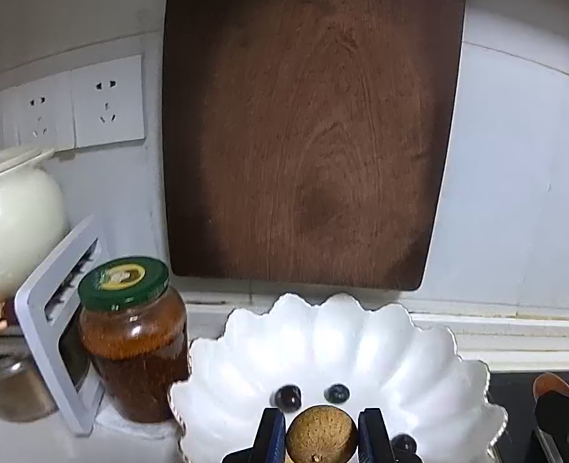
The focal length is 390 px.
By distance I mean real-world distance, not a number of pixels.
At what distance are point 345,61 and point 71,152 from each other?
30.4 cm

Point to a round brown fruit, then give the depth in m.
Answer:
(321, 438), 0.103 m

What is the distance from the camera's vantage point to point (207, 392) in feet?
1.071

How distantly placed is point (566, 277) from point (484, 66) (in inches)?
11.29

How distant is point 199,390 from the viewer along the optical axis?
1.050 feet

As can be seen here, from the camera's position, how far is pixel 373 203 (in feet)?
1.209

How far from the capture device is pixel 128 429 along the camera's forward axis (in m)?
0.326

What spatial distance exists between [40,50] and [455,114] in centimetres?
45.0

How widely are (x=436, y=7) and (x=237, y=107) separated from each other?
202 mm

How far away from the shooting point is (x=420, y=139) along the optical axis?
0.342 metres

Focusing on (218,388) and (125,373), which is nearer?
(125,373)

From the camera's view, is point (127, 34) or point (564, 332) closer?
point (127, 34)

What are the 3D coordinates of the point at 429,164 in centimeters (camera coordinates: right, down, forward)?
(13.3, -6.7, 34.9)

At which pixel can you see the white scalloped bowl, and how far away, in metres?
[390,346], 0.402 metres

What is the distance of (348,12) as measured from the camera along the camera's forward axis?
307mm

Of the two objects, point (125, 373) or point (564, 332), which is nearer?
point (125, 373)

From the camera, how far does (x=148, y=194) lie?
1.357 feet

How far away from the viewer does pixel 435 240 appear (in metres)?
0.412

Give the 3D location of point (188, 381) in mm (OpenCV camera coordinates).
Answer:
(-85, 126, 315)
